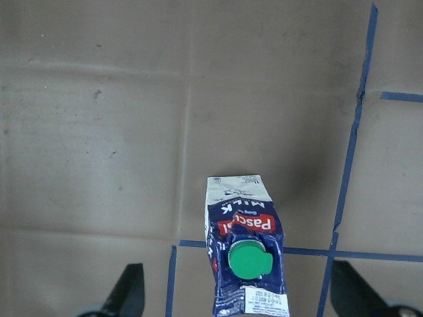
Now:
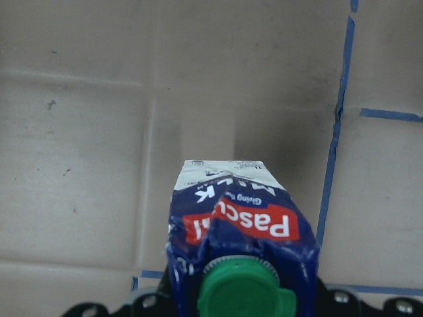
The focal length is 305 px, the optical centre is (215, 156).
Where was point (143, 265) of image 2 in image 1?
[180, 235]
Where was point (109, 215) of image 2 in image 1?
[151, 192]
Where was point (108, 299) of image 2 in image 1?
[152, 263]
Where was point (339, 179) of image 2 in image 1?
[359, 158]
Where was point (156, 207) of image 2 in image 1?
[192, 184]
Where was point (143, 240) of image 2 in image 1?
[181, 214]
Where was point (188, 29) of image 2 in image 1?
[221, 20]
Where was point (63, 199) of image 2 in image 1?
[110, 178]
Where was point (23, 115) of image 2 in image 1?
[73, 104]
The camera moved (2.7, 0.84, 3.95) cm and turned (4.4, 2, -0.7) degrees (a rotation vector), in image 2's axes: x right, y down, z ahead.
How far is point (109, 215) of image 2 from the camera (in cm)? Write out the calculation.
Match in image 1: (151, 192)
Lens distortion: small
With the camera's turn undone = (151, 192) rotated by (-4.4, -2, 0.7) degrees = (138, 216)
Disparity in x = 138 - 109 = 29 px
Pixels from centre = 138 - 215 = -77 px
Depth = (focal length * move right - pixels from centre * move ahead) / disparity = (305 * 2.7 - (-77) * 3.95) / 29 = (823.5 - (-304.15)) / 29 = 1127.65 / 29 = 38.9 cm
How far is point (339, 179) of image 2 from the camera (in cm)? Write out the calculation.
Match in image 1: (359, 158)
Lens distortion: small
With the camera's turn undone = (359, 158) rotated by (-4.4, -2, 0.7) degrees = (347, 183)
Disparity in x = 347 - 339 = 8 px, too small to triangulate
Estimated depth ≈ 39.7 cm
